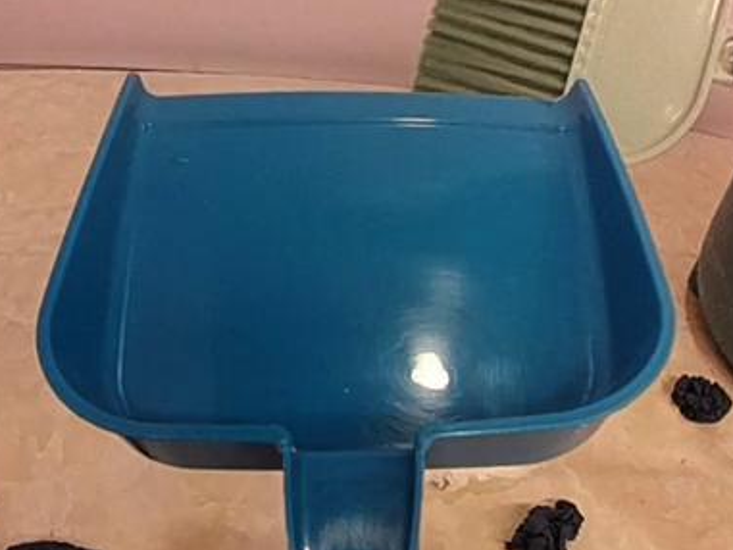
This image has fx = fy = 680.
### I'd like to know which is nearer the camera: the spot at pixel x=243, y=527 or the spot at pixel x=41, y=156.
the spot at pixel x=243, y=527

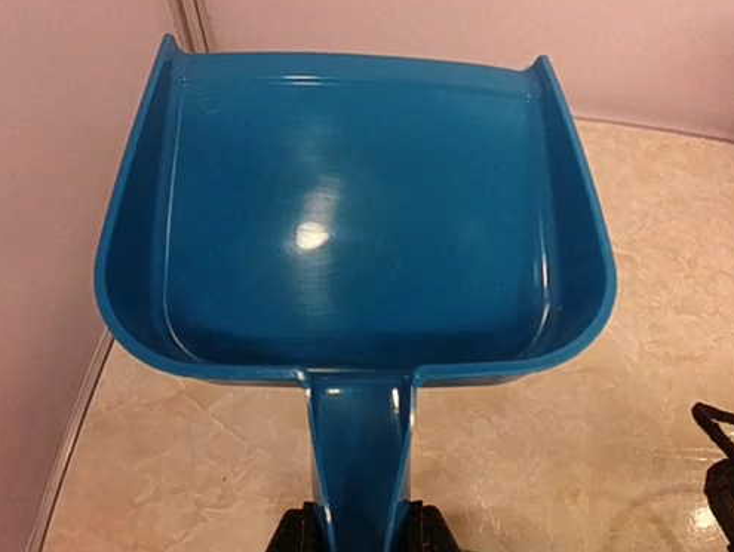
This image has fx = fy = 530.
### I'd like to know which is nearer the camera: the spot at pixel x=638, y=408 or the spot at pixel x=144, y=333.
the spot at pixel x=144, y=333

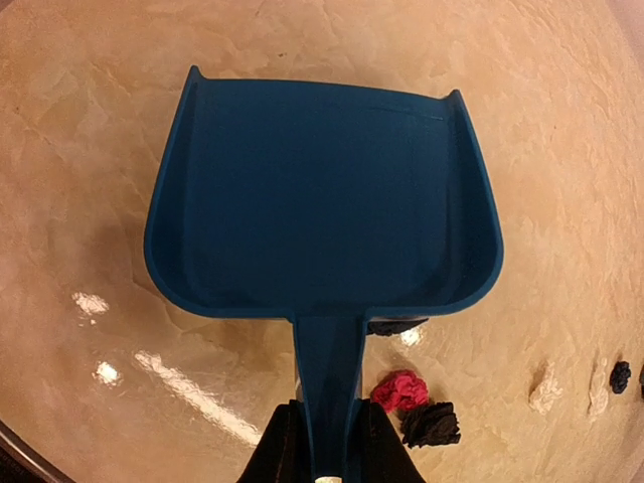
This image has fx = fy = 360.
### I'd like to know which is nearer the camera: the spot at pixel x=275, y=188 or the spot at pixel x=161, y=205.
the spot at pixel x=161, y=205

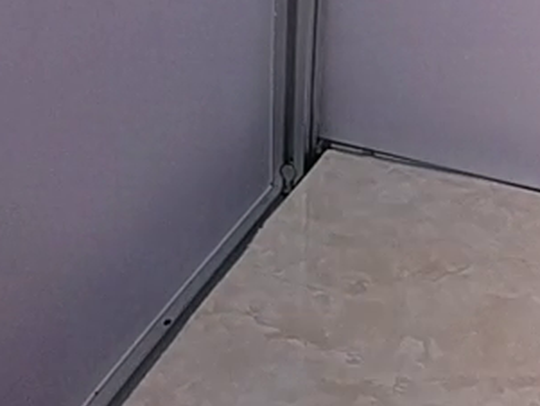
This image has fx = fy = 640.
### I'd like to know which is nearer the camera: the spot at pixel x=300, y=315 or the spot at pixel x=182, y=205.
the spot at pixel x=300, y=315

